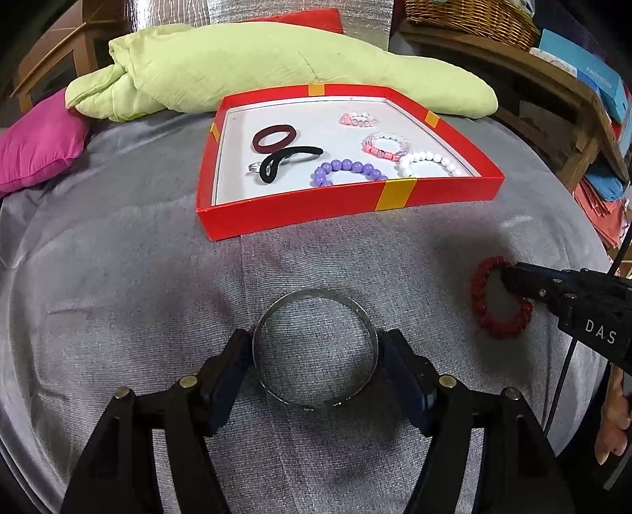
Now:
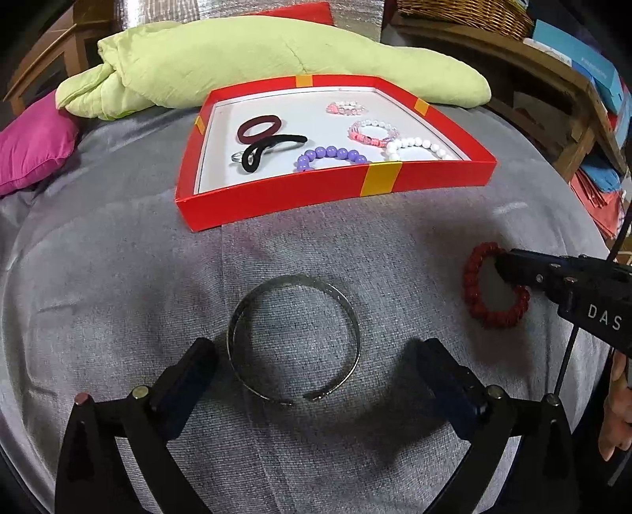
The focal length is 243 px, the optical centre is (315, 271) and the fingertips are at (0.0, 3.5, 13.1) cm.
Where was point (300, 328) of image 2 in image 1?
[321, 338]
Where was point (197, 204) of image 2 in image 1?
[217, 214]
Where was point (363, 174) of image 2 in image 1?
[379, 190]
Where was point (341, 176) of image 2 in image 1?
[358, 192]
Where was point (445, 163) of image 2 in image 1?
[456, 179]
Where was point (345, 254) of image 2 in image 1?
[362, 268]
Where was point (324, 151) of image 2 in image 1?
[340, 164]
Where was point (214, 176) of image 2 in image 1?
[231, 184]
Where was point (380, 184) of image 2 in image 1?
[395, 199]
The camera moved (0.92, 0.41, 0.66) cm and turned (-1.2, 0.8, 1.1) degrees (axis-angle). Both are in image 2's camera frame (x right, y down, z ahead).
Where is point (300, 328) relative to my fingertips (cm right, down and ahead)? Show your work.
Match in image 1: (321, 338)
Lens distortion: small
Without the rotation = (321, 338) rotated by (1.2, -0.8, -1.1) degrees = (319, 332)
Disparity in x = 319 - 300 = 19 px
Pixels from centre = 319 - 315 = 4 px
Depth = (focal length * move right - pixels from centre * move ahead) / disparity = (243 * 0.92 - 4 * 0.66) / 19 = (223.56 - 2.64) / 19 = 220.92 / 19 = 11.6 cm
Right of the camera = (x - centre x) * depth / focal length = (300 - 315) * 11.6 / 243 = -0.7 cm
Down from the camera = (y - centre y) * depth / focal length = (328 - 271) * 11.6 / 243 = 2.7 cm
From the fingertips = (right, down, depth) - fingertips = (-0.7, 2.7, 11.6) - (0.0, 3.5, 13.1) = (-0.7, -0.8, -1.5) cm
Would the fingertips close on that exact spot? maybe
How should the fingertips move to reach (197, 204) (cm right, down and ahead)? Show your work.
Match in image 1: (217, 214)
Lens distortion: too large to triangulate
Estimated depth: about 13.2 cm
Right of the camera: about -7.2 cm
Down from the camera: about -4.1 cm
From the fingertips = (right, down, depth) - fingertips = (-7.2, -4.1, 13.2) - (0.0, 3.5, 13.1) = (-7.2, -7.6, 0.1) cm
Would the fingertips close on that exact spot? no
